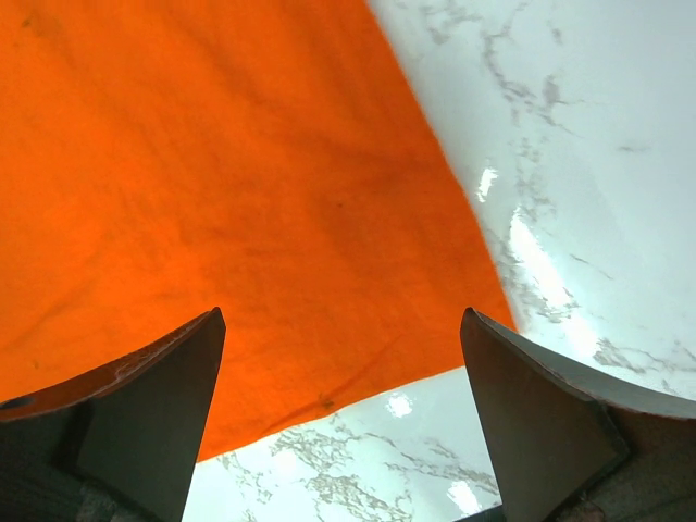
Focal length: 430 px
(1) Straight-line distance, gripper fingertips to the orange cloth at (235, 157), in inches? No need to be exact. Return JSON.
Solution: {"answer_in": 4}
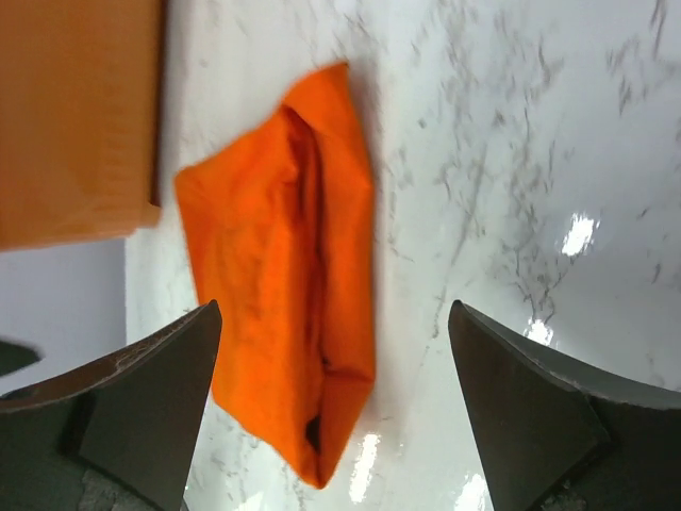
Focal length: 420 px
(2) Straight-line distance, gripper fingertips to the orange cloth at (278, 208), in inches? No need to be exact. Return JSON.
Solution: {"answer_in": 4}
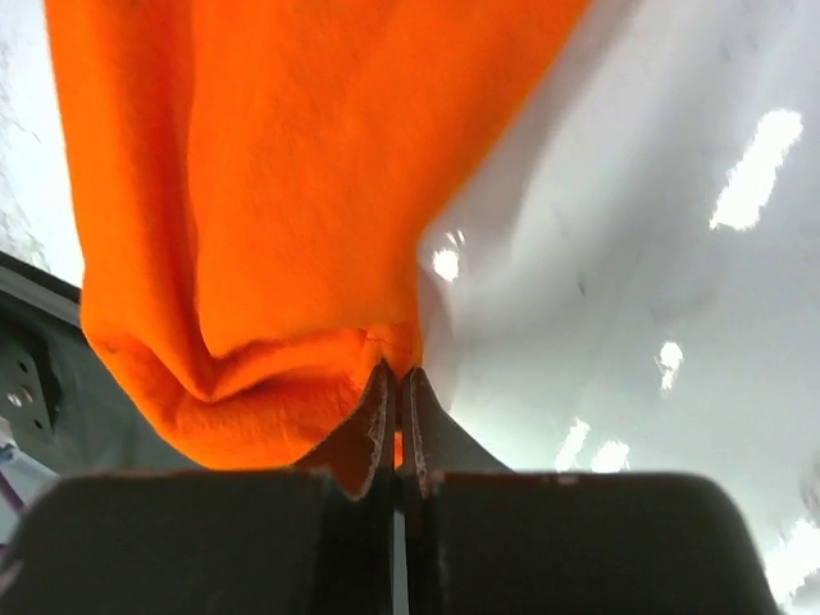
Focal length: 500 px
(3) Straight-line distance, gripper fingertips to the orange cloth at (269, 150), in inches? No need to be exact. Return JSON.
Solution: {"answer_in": 3}
